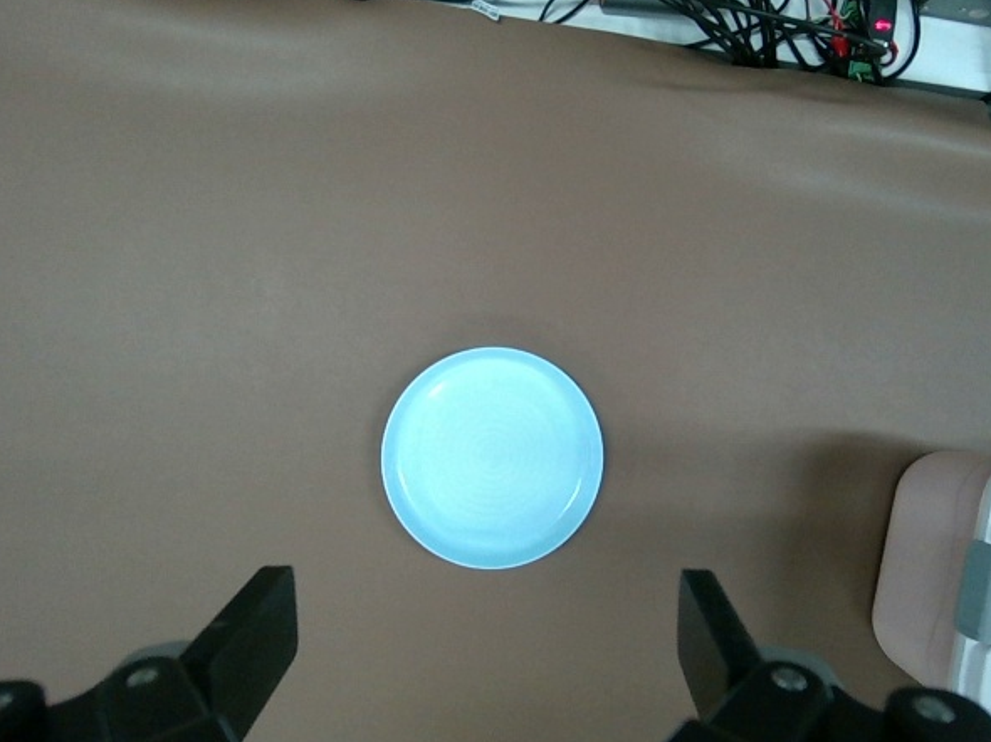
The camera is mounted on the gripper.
> Approach-axis distance from fingertips to the light blue plate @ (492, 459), please. Give it in centimeters. Number only.
39.3
